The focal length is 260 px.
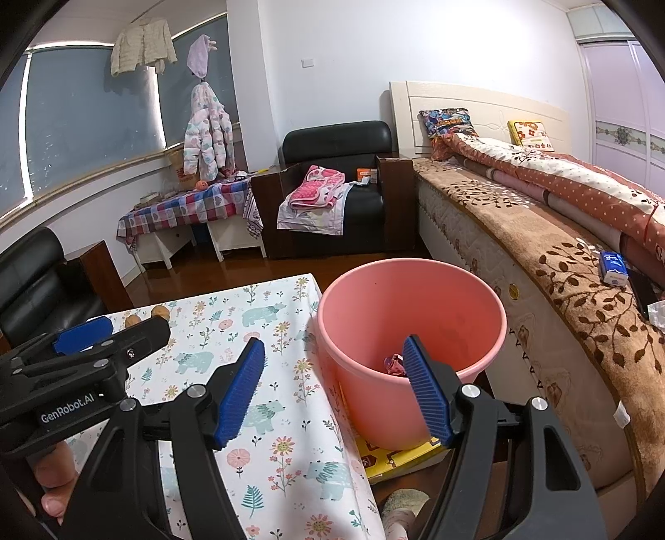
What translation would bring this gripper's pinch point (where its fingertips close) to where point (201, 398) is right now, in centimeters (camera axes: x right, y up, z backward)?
(-4.4, -0.4, 6.1)

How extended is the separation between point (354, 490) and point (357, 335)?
25.0 centimetres

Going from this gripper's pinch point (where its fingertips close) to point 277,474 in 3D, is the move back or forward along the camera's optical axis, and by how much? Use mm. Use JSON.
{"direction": "forward", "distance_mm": 33}

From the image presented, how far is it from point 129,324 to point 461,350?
54.1 cm

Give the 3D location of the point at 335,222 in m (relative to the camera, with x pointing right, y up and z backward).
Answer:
(0.009, 0.279, -1.365)

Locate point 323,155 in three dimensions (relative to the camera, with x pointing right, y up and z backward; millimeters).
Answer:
(-72, 847, -1708)

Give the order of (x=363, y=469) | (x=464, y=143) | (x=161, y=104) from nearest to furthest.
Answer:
1. (x=363, y=469)
2. (x=464, y=143)
3. (x=161, y=104)

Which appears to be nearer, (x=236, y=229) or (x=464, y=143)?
(x=464, y=143)

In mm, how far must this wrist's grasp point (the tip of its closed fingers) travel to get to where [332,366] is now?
168

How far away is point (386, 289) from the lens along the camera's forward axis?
38.6 centimetres

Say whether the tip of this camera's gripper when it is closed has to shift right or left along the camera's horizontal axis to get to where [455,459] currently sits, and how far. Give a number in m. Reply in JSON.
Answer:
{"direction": "right", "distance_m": 0.030}

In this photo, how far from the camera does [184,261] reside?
1.851 m

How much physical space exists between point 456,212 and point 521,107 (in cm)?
170.5

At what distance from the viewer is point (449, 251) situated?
0.925m

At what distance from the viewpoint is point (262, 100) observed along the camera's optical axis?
161.7cm

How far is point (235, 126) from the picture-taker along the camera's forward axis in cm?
178.4

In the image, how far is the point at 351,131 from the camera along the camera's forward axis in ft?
5.438

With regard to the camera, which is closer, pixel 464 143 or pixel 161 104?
pixel 464 143

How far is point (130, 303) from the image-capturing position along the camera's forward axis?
1.005 meters

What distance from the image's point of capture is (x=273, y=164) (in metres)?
1.890

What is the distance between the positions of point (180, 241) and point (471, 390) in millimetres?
2315

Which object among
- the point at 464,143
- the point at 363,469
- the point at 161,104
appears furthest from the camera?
the point at 161,104

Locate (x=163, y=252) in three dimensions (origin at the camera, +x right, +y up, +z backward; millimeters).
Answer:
(-1351, 166, -1705)

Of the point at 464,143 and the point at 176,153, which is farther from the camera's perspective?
the point at 176,153

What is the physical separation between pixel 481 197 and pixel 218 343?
82.0 centimetres

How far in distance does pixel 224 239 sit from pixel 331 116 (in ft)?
4.092

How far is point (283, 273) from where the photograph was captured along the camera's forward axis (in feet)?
4.814
